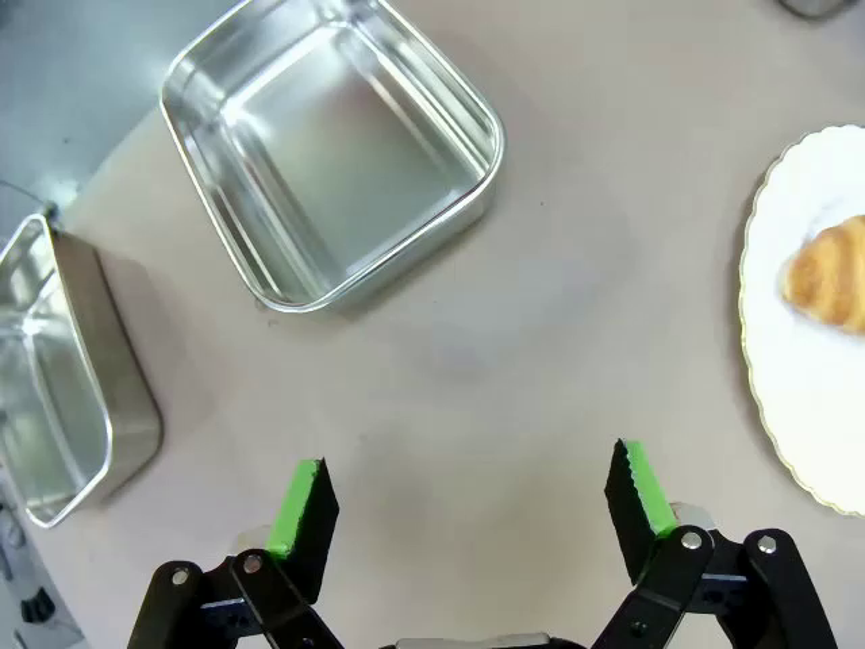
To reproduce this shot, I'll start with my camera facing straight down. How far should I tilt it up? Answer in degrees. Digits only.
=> 11
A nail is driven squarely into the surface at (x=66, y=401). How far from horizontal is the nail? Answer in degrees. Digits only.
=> 88
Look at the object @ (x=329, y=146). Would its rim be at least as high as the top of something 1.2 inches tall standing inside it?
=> Yep.
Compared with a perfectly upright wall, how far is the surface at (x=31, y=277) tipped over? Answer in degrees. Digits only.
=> 10
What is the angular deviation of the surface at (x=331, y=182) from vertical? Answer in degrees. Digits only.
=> 88
